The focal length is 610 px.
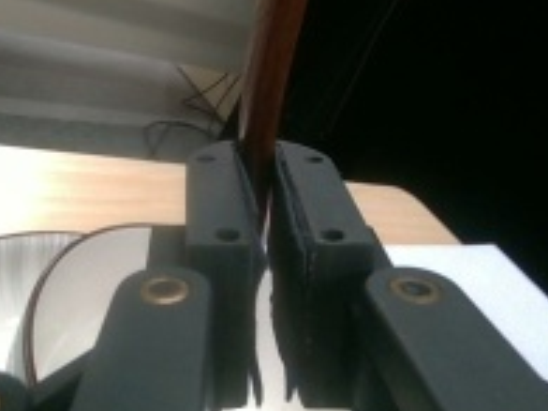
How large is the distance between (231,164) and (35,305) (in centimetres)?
8.7

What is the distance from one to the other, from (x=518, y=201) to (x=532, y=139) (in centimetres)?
12.4

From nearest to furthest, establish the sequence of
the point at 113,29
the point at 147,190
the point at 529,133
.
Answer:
the point at 147,190 → the point at 529,133 → the point at 113,29

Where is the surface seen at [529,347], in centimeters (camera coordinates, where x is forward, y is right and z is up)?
(45.5, 17.4, -9.7)

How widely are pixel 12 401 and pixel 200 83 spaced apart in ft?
7.053

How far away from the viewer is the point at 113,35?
1.501 m

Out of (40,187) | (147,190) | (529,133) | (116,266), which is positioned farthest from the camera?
(529,133)

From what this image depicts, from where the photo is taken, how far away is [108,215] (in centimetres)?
35.5

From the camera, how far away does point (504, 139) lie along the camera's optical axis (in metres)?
1.291

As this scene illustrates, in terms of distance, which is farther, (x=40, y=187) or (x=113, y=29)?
(x=113, y=29)

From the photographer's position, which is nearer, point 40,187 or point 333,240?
point 333,240

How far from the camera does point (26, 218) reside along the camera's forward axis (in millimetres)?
317

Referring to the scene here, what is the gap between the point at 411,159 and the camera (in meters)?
1.442

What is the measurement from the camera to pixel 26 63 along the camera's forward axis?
1708 mm

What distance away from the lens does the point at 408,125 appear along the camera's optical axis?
144.3 cm

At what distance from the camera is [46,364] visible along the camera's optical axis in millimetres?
152

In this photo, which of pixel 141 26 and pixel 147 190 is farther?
pixel 141 26

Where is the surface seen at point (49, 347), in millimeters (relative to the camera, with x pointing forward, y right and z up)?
(158, -59, -37)

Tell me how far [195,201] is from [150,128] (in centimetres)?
185.3

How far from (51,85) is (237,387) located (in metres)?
1.812

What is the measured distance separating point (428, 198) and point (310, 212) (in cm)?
137.1

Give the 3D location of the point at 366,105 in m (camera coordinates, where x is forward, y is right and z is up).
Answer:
(1.528, 0.223, 0.248)

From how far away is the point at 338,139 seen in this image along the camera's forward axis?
1.590m
